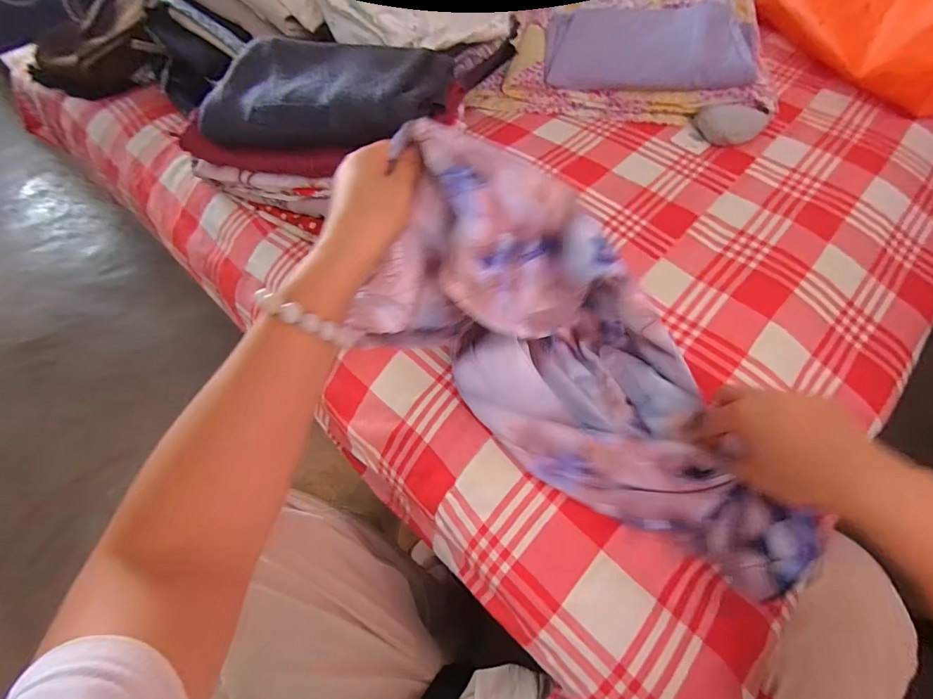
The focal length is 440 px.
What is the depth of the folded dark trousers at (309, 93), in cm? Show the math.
Opposite edges: (200, 103), (445, 103)
Real size ≈ 30.7 cm
Apparent size = 445 - 200 = 245 px
Distance = focal length · real size / apparent size = 440 · 30.7 / 245 = 55.1 cm
